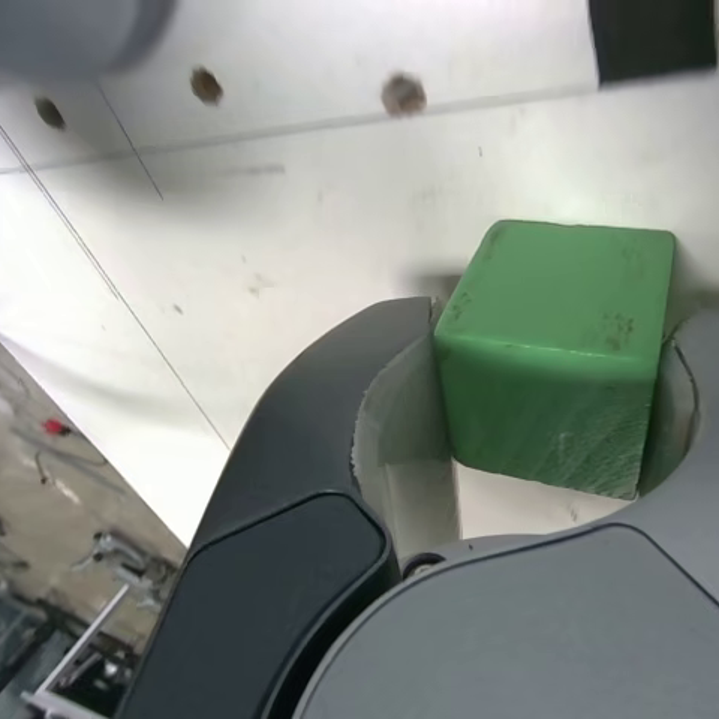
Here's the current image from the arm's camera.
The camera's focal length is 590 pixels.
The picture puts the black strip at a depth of 10.0 cm.
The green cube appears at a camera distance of 10.0 cm.
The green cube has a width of 3.9 cm.
